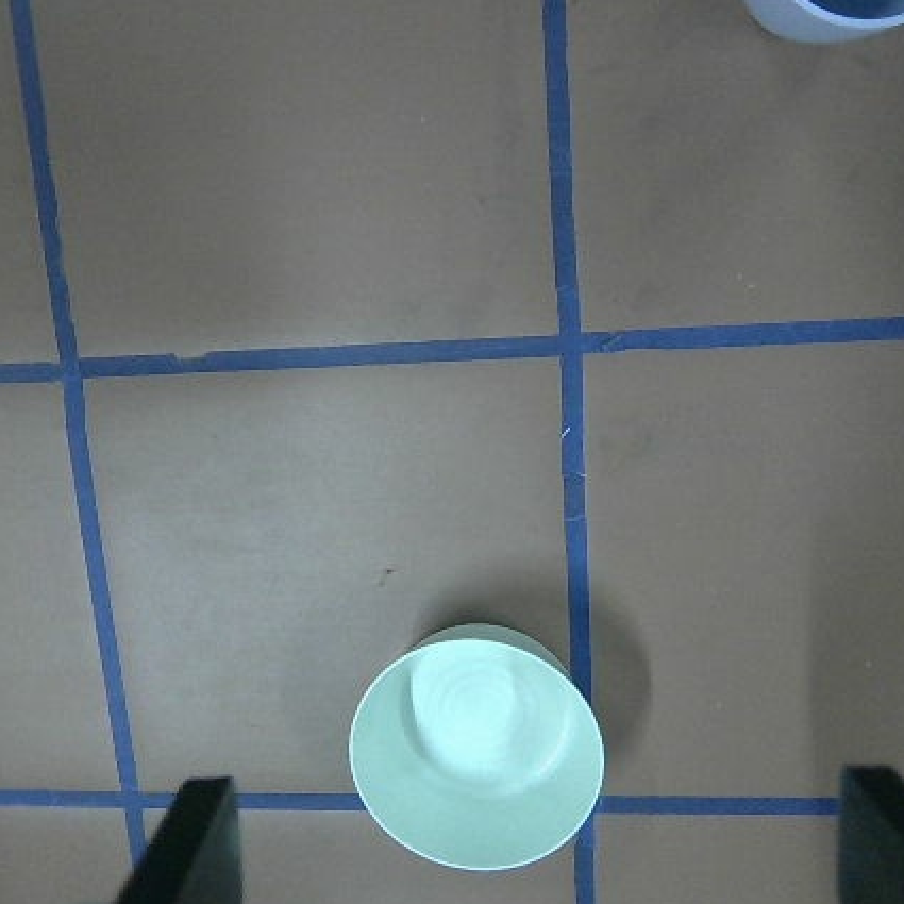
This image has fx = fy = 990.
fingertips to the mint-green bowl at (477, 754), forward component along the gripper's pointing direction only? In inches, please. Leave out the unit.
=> 13.0
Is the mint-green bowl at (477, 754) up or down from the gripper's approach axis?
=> down
